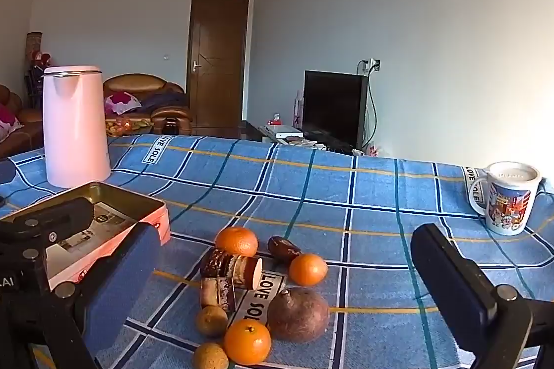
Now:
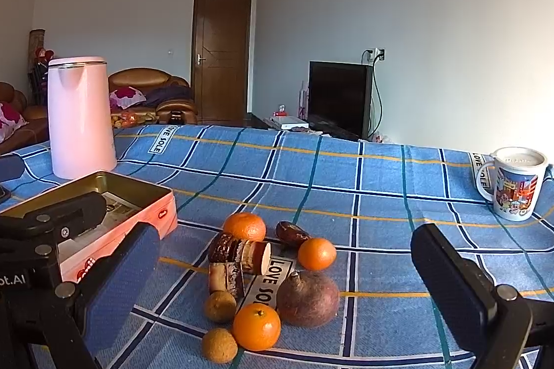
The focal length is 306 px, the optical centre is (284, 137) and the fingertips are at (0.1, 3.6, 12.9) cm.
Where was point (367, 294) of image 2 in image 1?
[357, 310]
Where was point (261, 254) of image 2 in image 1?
[253, 269]
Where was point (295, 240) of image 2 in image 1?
[287, 255]
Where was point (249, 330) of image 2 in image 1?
[239, 345]
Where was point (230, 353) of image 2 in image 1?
[221, 367]
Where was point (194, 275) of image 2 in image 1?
[186, 288]
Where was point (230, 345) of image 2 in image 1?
[221, 360]
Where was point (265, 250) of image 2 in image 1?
[257, 265]
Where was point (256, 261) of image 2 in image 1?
[248, 275]
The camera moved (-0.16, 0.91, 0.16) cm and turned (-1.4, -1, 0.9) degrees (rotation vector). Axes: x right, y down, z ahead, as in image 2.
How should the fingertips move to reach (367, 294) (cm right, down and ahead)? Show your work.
In image 1: (357, 310)
Lens distortion: too large to triangulate
Depth ≈ 24.6 cm
Right of the camera ≈ 7.7 cm
Down from the camera ≈ 14.4 cm
Offset = (right, down, depth) − fingertips = (7.7, 14.4, 24.6) − (0.1, 3.6, 12.9) = (7.6, 10.8, 11.7) cm
Would closing now pinch that exact spot? no
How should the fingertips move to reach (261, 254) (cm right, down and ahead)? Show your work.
In image 1: (253, 269)
Lens distortion: small
With the camera's turn undone = (253, 269) rotated by (1.4, 1, -0.9) degrees = (261, 260)
Shift in y = 260 − 254 = 6 px, too small to triangulate
Depth ≈ 26.8 cm
Right of the camera ≈ -2.1 cm
Down from the camera ≈ 10.8 cm
Offset = (right, down, depth) − fingertips = (-2.1, 10.8, 26.8) − (0.1, 3.6, 12.9) = (-2.2, 7.2, 13.9) cm
Would closing now pinch that exact spot? no
